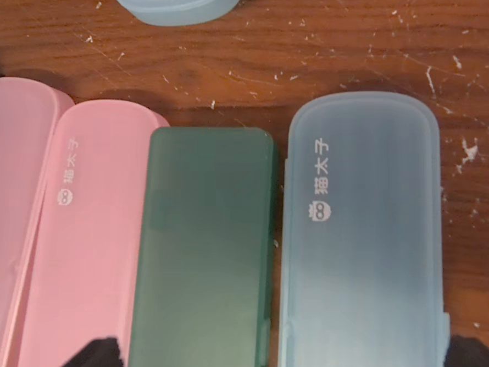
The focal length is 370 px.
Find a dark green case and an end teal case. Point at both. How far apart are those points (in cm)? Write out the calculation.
Dark green case: pixel (205, 264), depth: about 19.0 cm
End teal case: pixel (362, 315), depth: about 17.1 cm
Difference in the image plane: about 7.8 cm
Depth difference = 19.0 - 17.1 = 1.9 cm
Total distance = sqrt(difference in the image plane^2 + depth difference^2) = sqrt(7.8^2 + 1.9^2) = 8.0 cm
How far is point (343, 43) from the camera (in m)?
0.216
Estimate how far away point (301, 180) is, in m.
0.188
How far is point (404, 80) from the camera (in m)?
0.204
